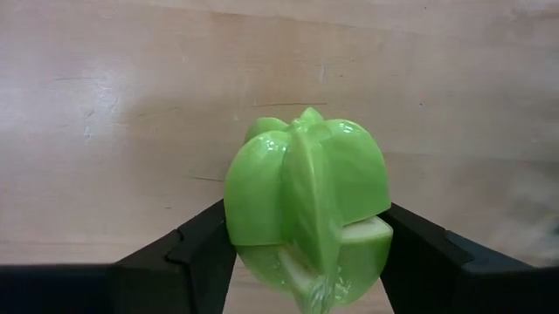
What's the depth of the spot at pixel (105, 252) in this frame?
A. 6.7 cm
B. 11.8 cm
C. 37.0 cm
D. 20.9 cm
B
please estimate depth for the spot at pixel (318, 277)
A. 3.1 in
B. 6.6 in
A
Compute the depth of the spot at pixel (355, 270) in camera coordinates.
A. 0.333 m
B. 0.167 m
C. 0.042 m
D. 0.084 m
D
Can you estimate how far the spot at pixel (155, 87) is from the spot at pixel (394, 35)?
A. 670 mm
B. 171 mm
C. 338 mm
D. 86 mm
D
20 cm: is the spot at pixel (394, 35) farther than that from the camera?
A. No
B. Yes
A
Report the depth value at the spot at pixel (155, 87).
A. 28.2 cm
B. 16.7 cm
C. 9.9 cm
C
